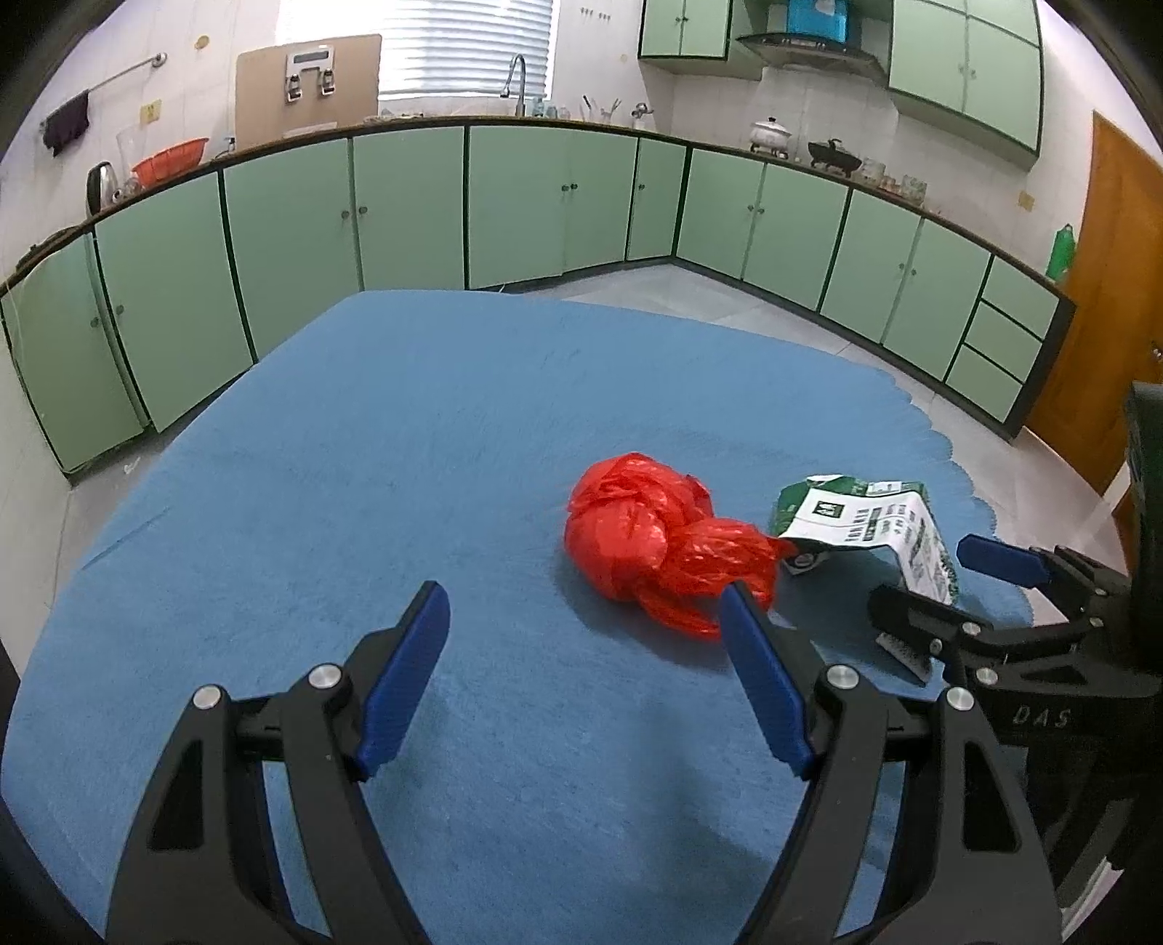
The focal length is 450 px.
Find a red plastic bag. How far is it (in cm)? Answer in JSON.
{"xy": [648, 539], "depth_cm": 15.1}
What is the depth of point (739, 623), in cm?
10.0
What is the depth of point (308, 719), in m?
0.058
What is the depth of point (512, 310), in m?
0.369
